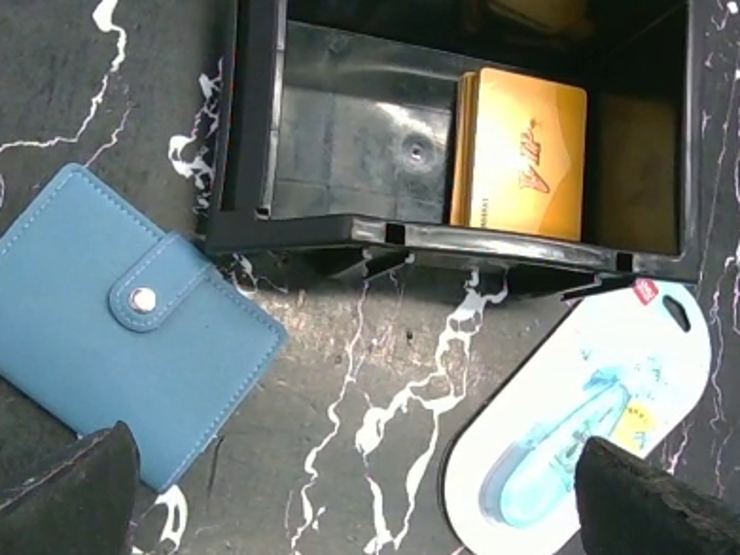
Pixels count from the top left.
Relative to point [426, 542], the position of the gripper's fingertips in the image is higher.
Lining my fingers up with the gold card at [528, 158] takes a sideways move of 7.4 cm right.
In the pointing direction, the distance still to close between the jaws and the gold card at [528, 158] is 19.6 cm.
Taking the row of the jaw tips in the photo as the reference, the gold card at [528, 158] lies above it.
